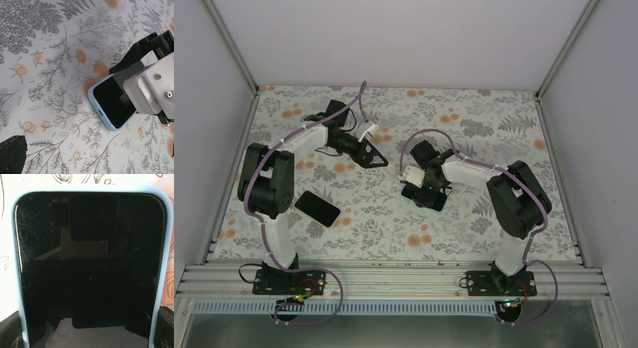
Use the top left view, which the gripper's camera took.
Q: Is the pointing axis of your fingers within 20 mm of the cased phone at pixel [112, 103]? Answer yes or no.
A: No.
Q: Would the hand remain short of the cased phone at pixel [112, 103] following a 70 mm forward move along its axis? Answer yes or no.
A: Yes.
